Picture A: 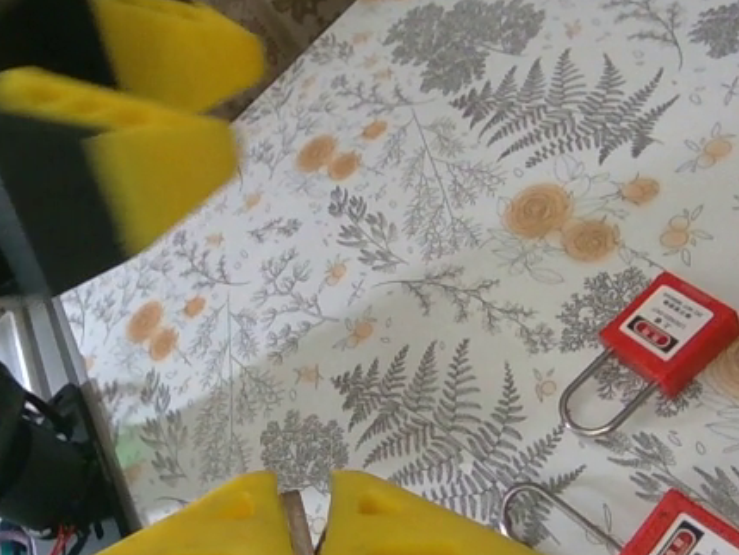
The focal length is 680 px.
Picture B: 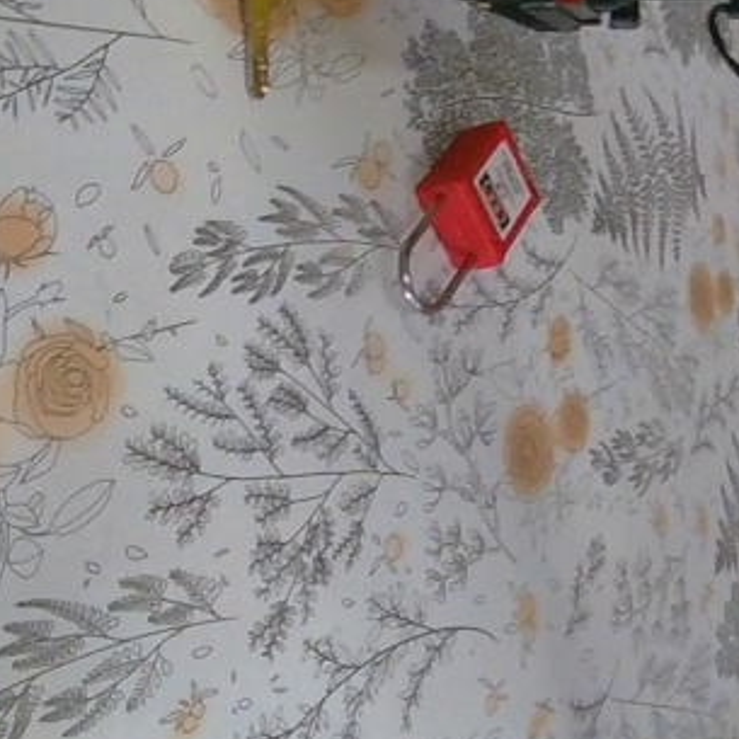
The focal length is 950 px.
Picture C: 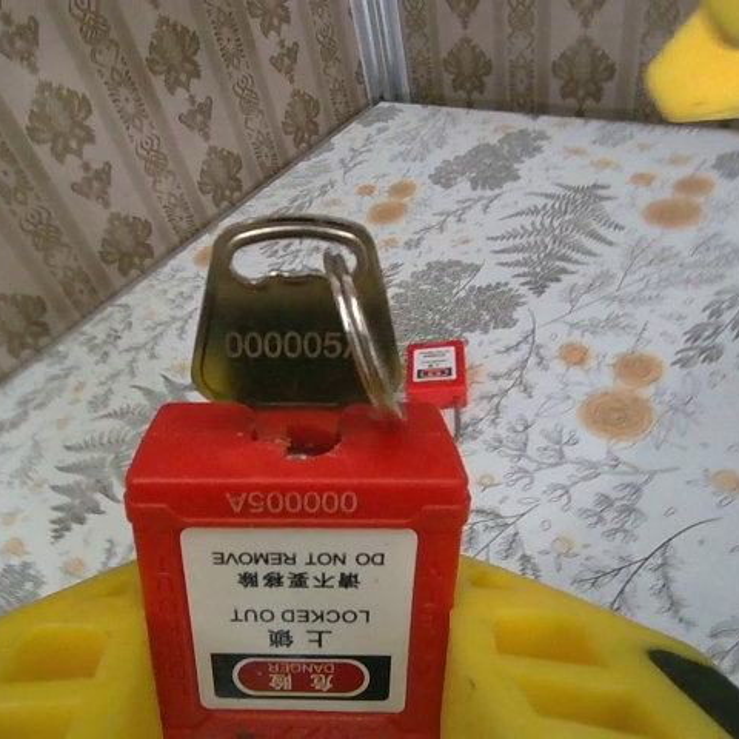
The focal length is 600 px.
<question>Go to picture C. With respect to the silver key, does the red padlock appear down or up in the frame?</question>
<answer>Down</answer>
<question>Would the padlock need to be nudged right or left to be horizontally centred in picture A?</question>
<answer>Left</answer>
